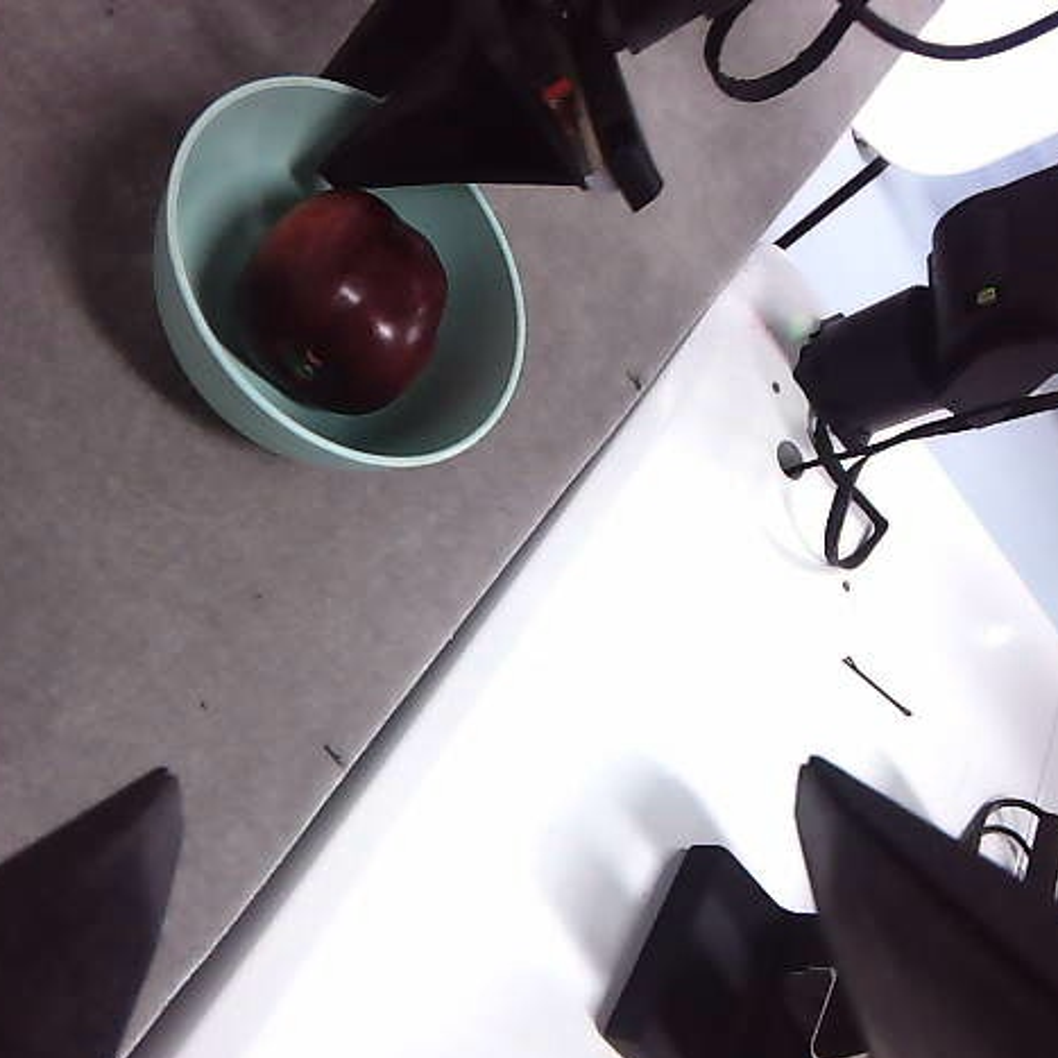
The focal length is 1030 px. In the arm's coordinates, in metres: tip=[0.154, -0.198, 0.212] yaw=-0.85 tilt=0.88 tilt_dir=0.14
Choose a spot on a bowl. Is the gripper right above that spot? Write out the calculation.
Bowl: at (198, 329)
Going straight down, the gripper lands at: (91, 862)
Offset right in the image ≈ -0.004 m
Offset up in the image ≈ 0.130 m
Image right, in the arm's axes = (cos(yaw), sin(yaw)) = (cos(-0.85), sin(-0.85)) = (0.660, -0.751)
Image up, in the arm's axes = (-sin(yaw), cos(yaw)) = (0.751, 0.660)
Move = offset right × image right + offset up × image up = -0.004 × (0.660, -0.751) + 0.130 × (0.751, 0.660) = (0.095, 0.089) m
Goal = tip + move = (0.154, -0.198) + (0.095, 0.089) = (0.249, -0.109) m
Length of the move = √(0.095² + 0.089²) = 0.130 m
Lined up (within 0.02 m)? 0.130 ≥ 0.02, so no
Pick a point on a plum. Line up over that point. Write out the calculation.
Plum: at (347, 295)
Going straight down, the gripper lands at: (91, 862)
Offset right in the image ≈ 0.040 m
Offset up in the image ≈ 0.159 m
Image right, in the arm's axes = (cos(yaw), sin(yaw)) = (cos(-0.85), sin(-0.85)) = (0.660, -0.751)
Image up, in the arm's axes = (-sin(yaw), cos(yaw)) = (0.751, 0.660)
Move = offset right × image right + offset up × image up = 0.040 × (0.660, -0.751) + 0.159 × (0.751, 0.660) = (0.146, 0.075) m
Goal = tip + move = (0.154, -0.198) + (0.146, 0.075) = (0.300, -0.123) m
Length of the move = √(0.146² + 0.075²) = 0.164 m
Lined up before the move (within 0.02 m)? 0.164 ≥ 0.02, so no
